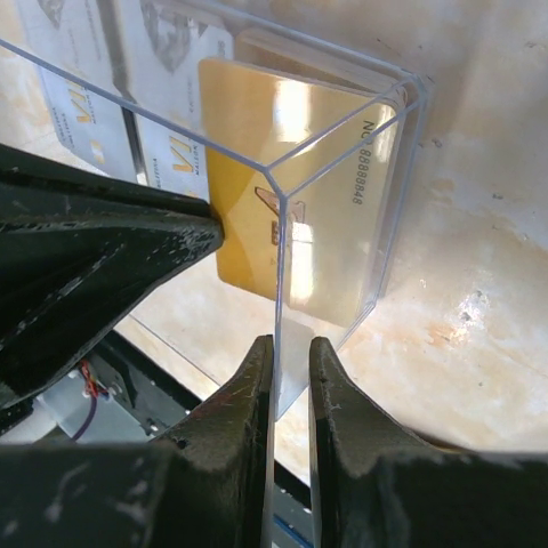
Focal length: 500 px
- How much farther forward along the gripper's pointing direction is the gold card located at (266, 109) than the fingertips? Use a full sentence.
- Depth-wise, along the approach, the gold card located at (266, 109) lies in front of the fingers by 4.7 centimeters.
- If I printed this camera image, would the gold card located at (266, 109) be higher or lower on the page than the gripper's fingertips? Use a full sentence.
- The gold card located at (266, 109) is higher in the camera image.
